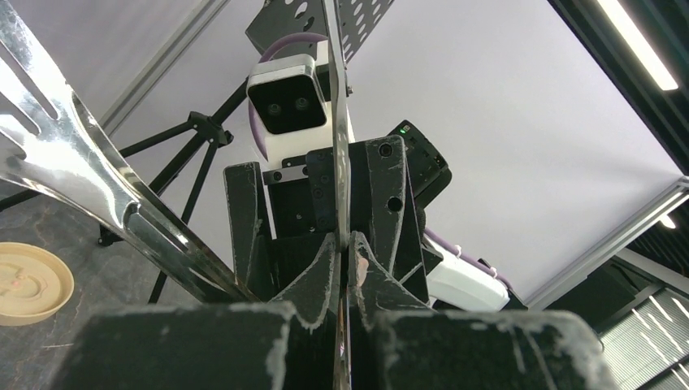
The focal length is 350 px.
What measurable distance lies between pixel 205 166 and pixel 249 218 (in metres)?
0.392

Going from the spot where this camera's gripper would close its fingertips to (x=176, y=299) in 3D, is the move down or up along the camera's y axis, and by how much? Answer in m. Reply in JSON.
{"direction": "down", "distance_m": 0.172}

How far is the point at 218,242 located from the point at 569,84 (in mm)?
887

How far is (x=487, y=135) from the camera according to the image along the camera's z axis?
0.805m

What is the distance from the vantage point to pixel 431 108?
792mm

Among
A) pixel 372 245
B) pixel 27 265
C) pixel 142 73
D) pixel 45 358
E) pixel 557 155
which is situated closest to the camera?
pixel 372 245

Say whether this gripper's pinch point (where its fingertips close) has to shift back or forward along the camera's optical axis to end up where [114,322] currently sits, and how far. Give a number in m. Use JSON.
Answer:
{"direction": "back", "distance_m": 0.116}

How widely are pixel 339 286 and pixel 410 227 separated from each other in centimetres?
11.5

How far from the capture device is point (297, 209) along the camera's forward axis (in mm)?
232

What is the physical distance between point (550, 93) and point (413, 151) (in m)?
0.669

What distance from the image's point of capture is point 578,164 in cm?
81.9

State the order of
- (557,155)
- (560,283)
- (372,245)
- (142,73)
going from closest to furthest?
1. (372,245)
2. (142,73)
3. (557,155)
4. (560,283)

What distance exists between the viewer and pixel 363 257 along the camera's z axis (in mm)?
111

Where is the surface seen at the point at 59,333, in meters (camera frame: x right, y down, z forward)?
(-0.376, 0.178, 0.451)

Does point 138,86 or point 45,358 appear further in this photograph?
point 138,86

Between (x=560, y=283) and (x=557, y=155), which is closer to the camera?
(x=557, y=155)

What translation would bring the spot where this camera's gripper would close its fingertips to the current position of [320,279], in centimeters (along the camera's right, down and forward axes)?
(-0.6, 0.4, -5.5)

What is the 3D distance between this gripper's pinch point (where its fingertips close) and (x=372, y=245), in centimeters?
3.2

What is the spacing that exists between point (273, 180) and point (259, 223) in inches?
1.49

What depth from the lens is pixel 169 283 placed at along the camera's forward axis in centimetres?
65.8

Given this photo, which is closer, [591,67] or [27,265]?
[27,265]

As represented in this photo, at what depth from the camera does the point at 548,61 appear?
0.768 meters

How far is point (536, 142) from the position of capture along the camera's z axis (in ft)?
2.651

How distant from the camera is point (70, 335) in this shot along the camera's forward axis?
45.9 centimetres

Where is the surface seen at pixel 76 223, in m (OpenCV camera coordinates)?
(-0.466, 0.047, 0.592)

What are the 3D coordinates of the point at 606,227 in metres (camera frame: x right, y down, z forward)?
(0.630, 0.078, 0.855)

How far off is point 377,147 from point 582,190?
832 mm
